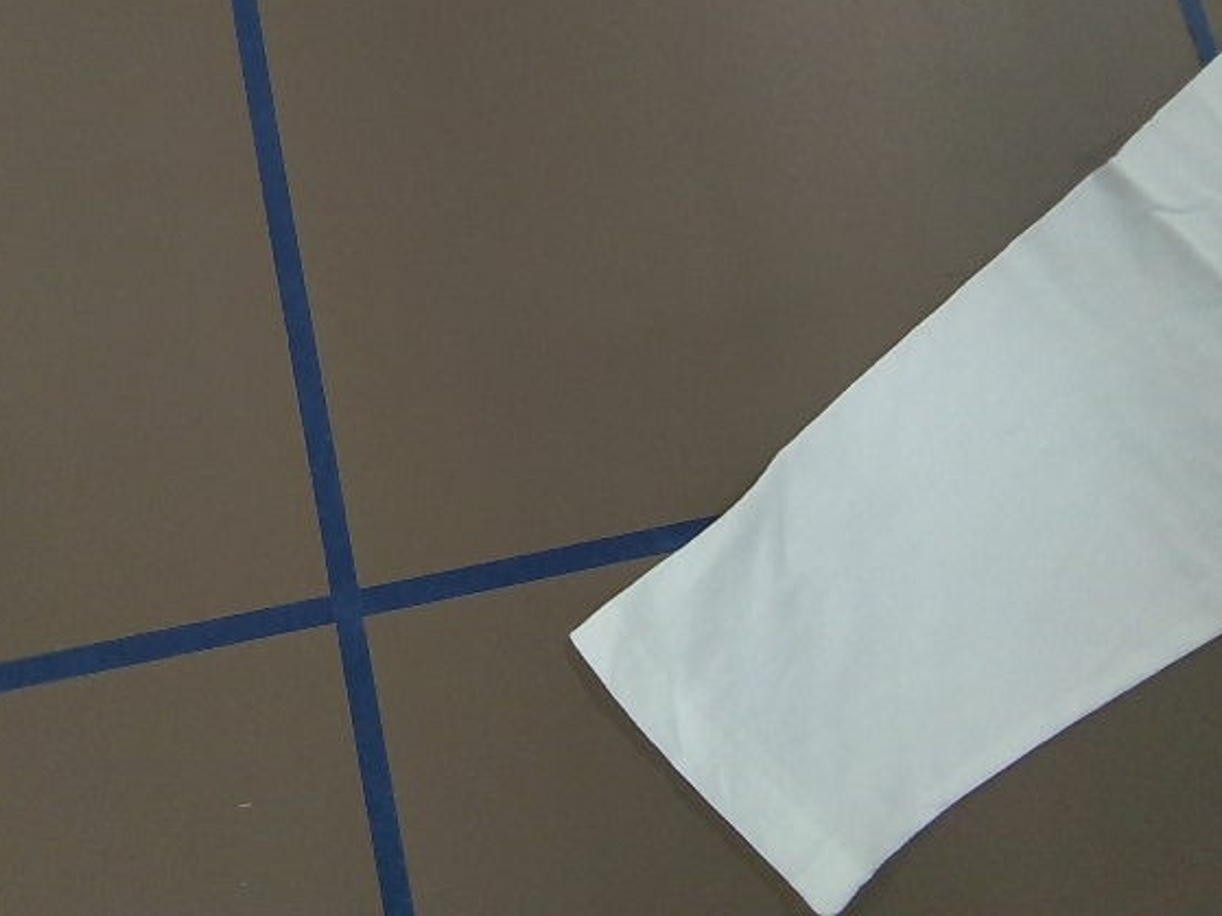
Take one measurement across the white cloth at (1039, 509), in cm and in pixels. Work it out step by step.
Real span ≈ 15.5 cm
Endpoints: (895, 348), (1173, 660)
Apparent span = sqrt((1173 - 895)^2 + (660 - 348)^2) = 418 px
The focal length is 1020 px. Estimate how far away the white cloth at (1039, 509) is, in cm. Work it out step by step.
Distance = focal length * real span / apparent span = 1020 * 15.5 / 418 = 37.8 cm
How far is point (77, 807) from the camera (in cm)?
34.7
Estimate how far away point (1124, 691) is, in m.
0.38
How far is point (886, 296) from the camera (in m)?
0.40
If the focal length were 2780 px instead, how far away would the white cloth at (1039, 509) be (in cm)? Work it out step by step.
Distance = focal length * real span / apparent span = 2780 * 15.5 / 418 = 103.1 cm
